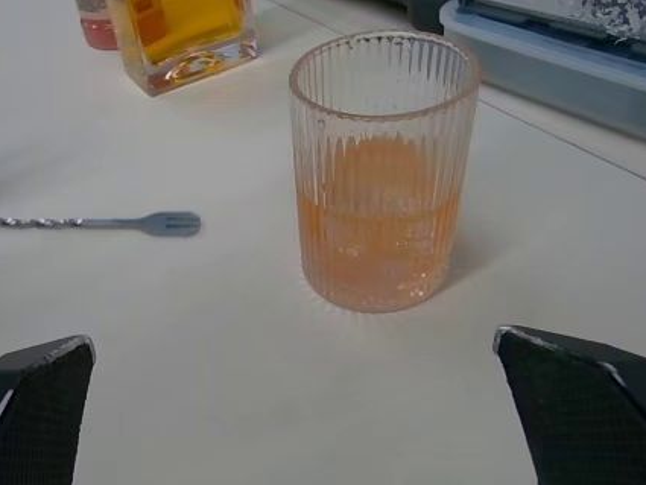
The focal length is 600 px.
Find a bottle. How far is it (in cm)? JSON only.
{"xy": [180, 6], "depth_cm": 38.5}
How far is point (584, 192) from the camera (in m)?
0.30
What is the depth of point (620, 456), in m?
0.07
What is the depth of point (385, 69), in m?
0.24
